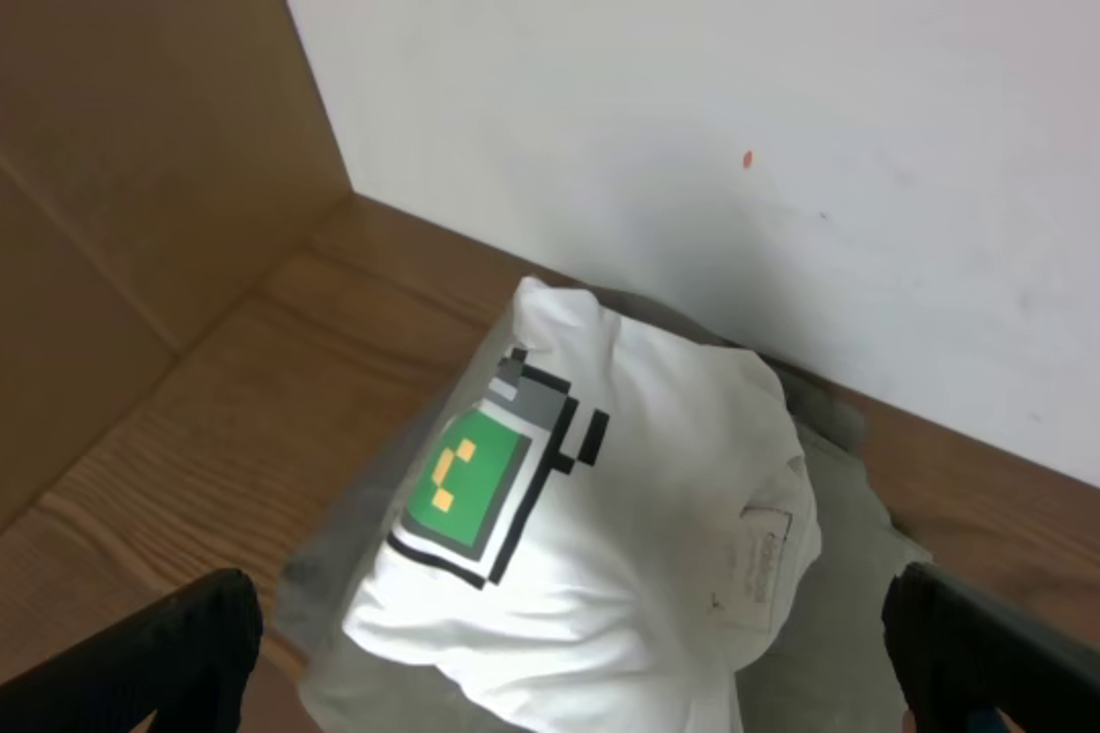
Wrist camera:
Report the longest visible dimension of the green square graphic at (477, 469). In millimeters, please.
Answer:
approx. 60 millimeters
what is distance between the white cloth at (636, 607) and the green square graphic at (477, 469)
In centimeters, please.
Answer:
approx. 9.9 centimeters
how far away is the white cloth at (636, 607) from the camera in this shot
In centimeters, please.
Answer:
approx. 31.1 centimeters
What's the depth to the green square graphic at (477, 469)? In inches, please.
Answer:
approx. 12.1 inches
